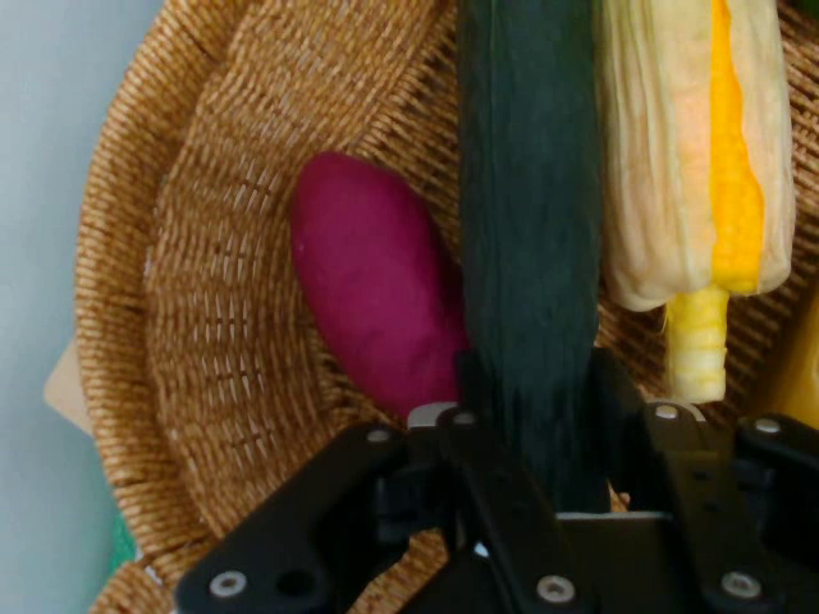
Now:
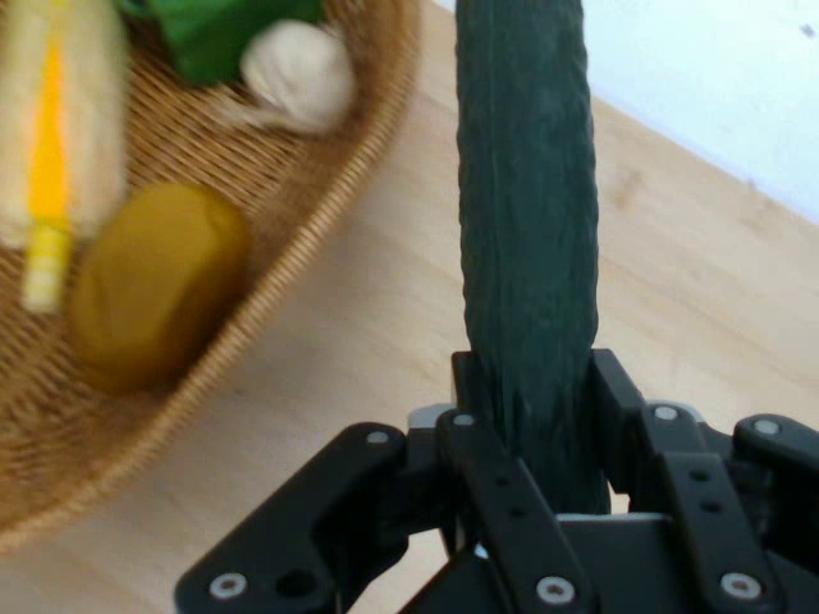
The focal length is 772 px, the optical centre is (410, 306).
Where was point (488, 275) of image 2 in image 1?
moved
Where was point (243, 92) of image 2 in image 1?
out of view
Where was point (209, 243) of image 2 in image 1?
out of view
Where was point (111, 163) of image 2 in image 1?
[796, 176]
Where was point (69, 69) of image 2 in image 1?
[744, 37]
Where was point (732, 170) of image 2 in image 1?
out of view
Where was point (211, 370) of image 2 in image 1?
out of view
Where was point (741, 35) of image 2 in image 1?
out of view
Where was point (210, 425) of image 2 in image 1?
out of view
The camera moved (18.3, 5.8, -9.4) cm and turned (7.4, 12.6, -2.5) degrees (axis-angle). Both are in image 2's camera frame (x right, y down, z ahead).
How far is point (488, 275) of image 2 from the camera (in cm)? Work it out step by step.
In image 1: it moved, so can't triangulate
Depth by eye ≈ 18.2 cm
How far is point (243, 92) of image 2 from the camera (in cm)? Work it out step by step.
In image 1: out of view, so can't triangulate
Depth by eye ≈ 37.1 cm
